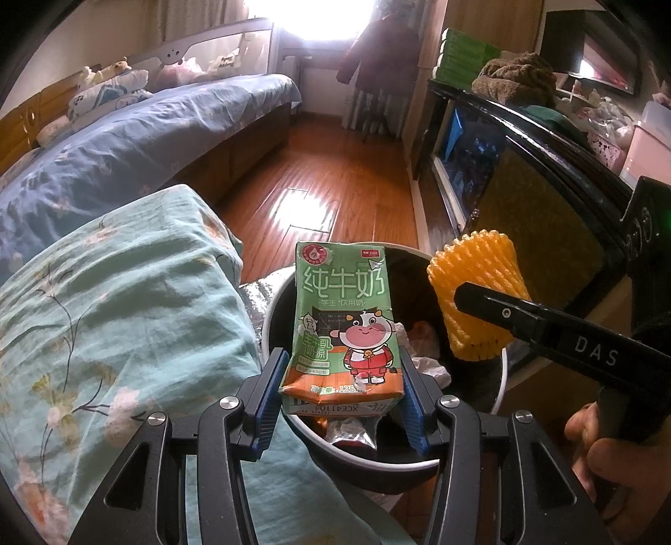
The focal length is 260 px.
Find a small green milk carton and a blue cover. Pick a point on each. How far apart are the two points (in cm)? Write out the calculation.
Small green milk carton: pixel (343, 369), depth ≈ 9.7 cm
Blue cover: pixel (136, 165), depth ≈ 42.5 cm
Difference across the image ≈ 58.9 cm
Depth difference = 42.5 − 9.7 = 32.8 cm
Distance = √(difference across the image² + depth difference²) = √(58.9² + 32.8²) = 67.4 cm
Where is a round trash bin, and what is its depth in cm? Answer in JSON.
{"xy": [392, 470], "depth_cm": 12.3}
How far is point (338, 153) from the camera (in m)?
1.546
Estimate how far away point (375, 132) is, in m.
1.957
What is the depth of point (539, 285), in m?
0.273
